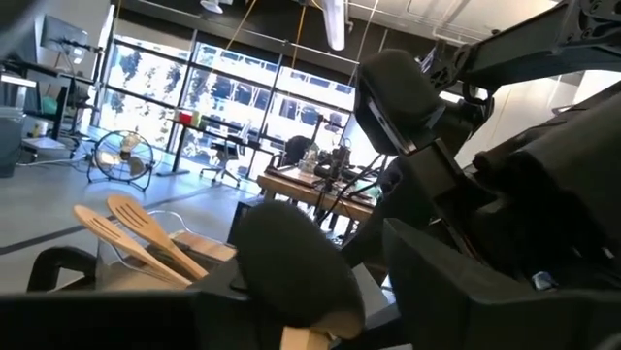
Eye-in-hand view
<question>Who is nearer to the camera, the spot at pixel (245, 92) or the spot at pixel (56, 51)?
Options: the spot at pixel (245, 92) | the spot at pixel (56, 51)</question>
<answer>the spot at pixel (56, 51)</answer>
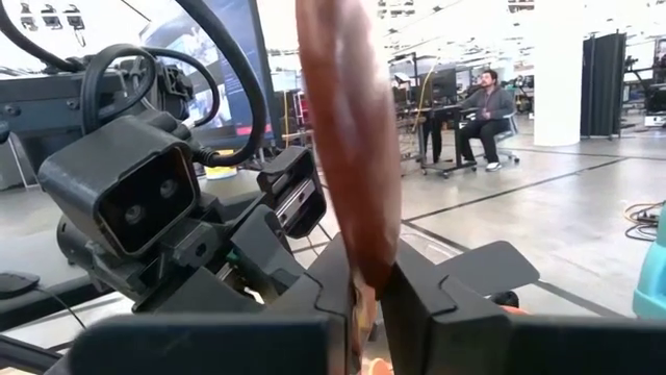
<question>Who is nearer to the camera, the spot at pixel (43, 309) or the spot at pixel (610, 82)?
Options: the spot at pixel (43, 309) | the spot at pixel (610, 82)</question>
<answer>the spot at pixel (43, 309)</answer>
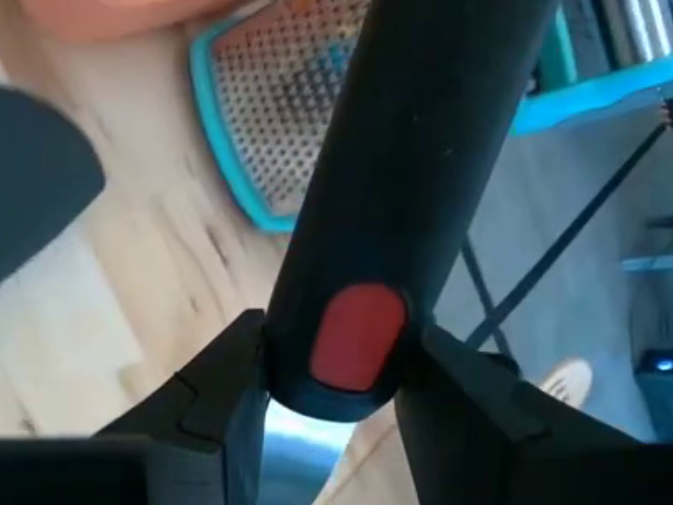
<question>Who is nearer to the camera, the spot at pixel (505, 217) or the spot at pixel (30, 190)?
Options: the spot at pixel (505, 217) | the spot at pixel (30, 190)</question>
<answer>the spot at pixel (30, 190)</answer>
